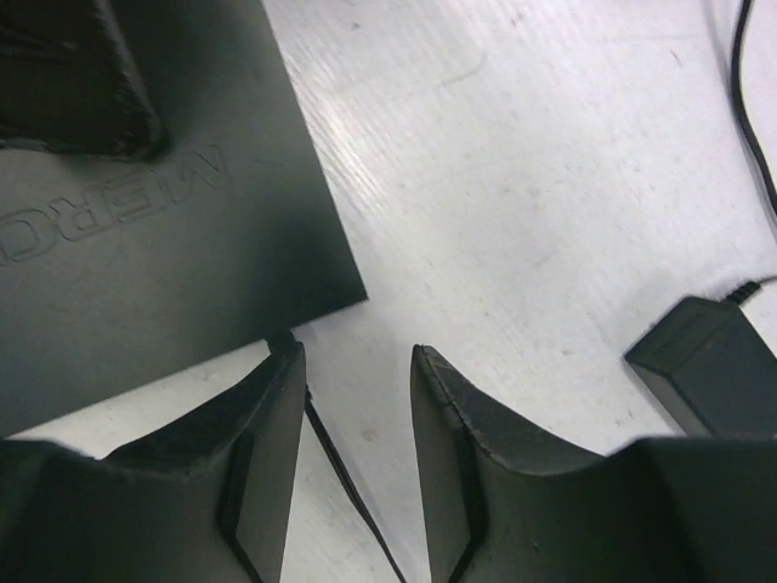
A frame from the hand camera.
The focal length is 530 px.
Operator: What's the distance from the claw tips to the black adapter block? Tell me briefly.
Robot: roughly 11.5 centimeters
